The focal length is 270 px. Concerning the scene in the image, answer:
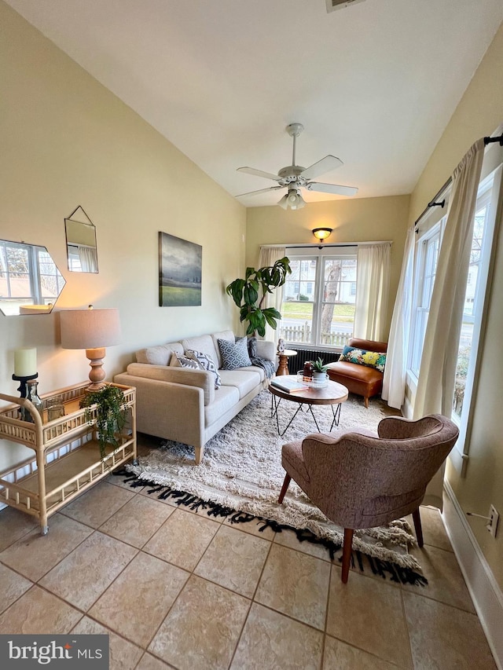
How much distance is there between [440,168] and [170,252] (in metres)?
2.83

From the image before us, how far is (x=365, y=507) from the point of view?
4.25 ft

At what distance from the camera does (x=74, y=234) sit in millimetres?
2078

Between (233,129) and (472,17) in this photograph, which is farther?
(233,129)

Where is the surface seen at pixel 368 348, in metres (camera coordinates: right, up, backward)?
(1.76, -0.20, -4.11)

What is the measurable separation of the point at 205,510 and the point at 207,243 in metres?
3.19

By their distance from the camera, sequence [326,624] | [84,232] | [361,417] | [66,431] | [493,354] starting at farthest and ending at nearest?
1. [361,417]
2. [84,232]
3. [66,431]
4. [493,354]
5. [326,624]

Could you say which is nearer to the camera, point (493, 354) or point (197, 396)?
point (493, 354)

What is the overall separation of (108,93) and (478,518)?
3788 mm

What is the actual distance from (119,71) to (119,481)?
119 inches

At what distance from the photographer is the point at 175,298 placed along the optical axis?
3.26 m

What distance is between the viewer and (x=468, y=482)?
1530mm

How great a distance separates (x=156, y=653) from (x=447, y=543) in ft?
5.24

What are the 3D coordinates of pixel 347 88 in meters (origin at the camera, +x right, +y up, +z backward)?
(0.74, 1.89, -2.10)

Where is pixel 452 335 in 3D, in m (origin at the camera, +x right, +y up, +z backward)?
(1.22, 0.00, -1.67)

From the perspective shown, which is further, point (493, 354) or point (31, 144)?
point (31, 144)

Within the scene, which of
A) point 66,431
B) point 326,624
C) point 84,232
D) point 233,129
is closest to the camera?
point 326,624

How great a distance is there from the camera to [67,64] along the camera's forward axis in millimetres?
1935

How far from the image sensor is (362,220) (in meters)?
4.30

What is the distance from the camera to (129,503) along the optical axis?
181cm

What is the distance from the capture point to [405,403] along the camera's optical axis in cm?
339

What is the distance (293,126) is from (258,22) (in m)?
0.96

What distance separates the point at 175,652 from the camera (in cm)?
106
